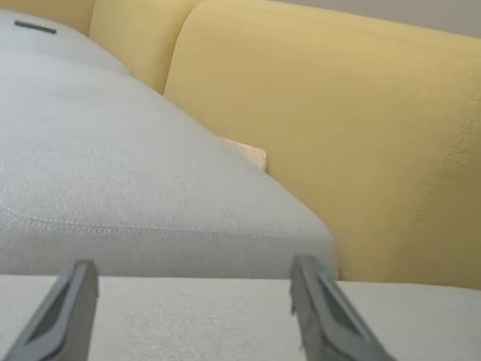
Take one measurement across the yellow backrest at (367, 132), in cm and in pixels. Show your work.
True size ≈ 45.3 cm
Edges: (341, 267), (389, 22)
Size in pixels = √((389 − 341)² + (267 − 22)²) = 250 px
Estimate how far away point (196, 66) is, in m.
1.442
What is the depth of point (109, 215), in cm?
61.1
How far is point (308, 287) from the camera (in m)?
0.094
